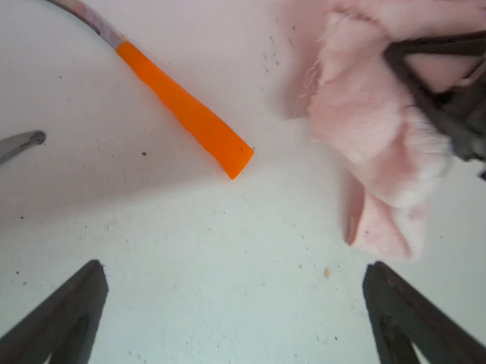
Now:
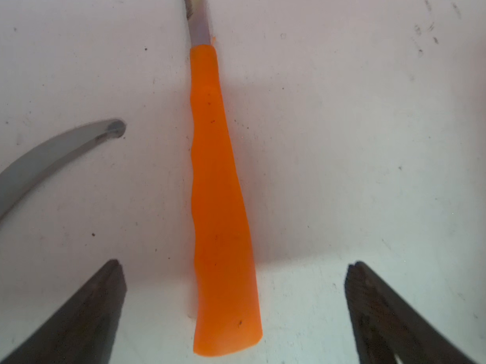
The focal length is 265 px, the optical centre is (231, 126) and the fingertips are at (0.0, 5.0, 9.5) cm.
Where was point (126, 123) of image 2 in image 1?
[46, 133]
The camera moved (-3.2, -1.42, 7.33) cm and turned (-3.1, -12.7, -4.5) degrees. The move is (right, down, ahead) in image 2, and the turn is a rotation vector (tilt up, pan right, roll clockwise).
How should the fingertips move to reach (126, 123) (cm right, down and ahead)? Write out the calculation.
In image 1: (46, 133)
Lens distortion: small, but non-square pixels can throw off triangulation
Estimated depth ≈ 14.9 cm
Right of the camera = (x − centre x) × depth ÷ focal length = (126 − 231) × 14.9 ÷ 265 = -5.9 cm
Down from the camera = (y − centre y) × depth ÷ focal length = (123 − 126) × 14.9 ÷ 265 = -0.2 cm
Offset = (right, down, depth) − fingertips = (-5.9, -0.2, 14.9) − (0.0, 5.0, 9.5) = (-5.9, -5.2, 5.4) cm
Between the fingers? no
